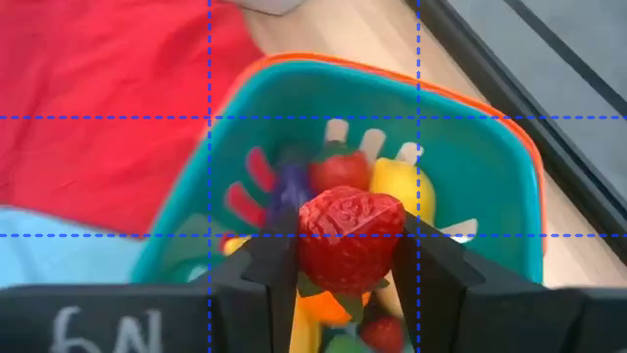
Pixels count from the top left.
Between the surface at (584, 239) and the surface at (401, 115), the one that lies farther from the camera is the surface at (584, 239).
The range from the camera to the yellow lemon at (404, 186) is 8.4 inches.
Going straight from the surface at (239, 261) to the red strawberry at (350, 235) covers 1.3 inches.
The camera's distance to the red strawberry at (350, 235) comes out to 3.4 inches.
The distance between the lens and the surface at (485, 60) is 11.5 inches.
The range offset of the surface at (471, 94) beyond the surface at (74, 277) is 3.2 inches.
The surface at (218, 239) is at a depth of 7.7 inches.
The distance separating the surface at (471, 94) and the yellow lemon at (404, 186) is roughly 5.8 inches.
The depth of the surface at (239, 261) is 2.7 inches.
